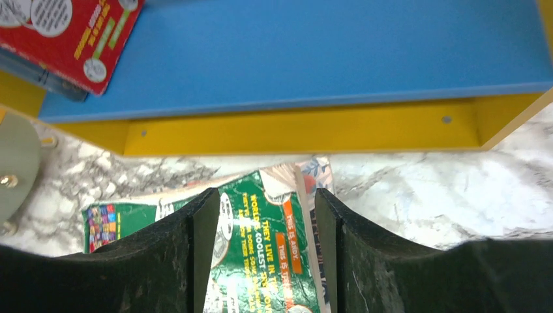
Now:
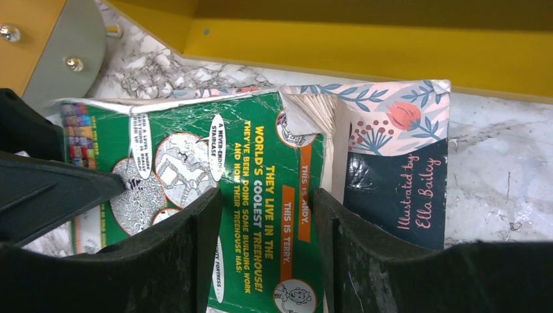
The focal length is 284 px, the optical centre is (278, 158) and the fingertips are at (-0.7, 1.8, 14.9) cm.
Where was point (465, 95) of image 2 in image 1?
[354, 154]
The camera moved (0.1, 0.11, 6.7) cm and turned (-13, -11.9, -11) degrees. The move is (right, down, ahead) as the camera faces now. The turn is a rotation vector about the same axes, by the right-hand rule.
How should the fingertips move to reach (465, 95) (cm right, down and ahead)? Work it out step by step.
Match in image 1: (354, 154)
Lens distortion: small, but the point shifts too little to triangulate reliably
Estimated depth ~ 25.8 cm
Right of the camera ~ 17.3 cm
Down from the camera ~ -5.8 cm
Offset = (right, down, depth) - fingertips = (17.3, -5.8, 25.8) - (-0.7, 1.8, 14.9) = (18.0, -7.6, 10.9) cm
Would closing now pinch that exact spot? no
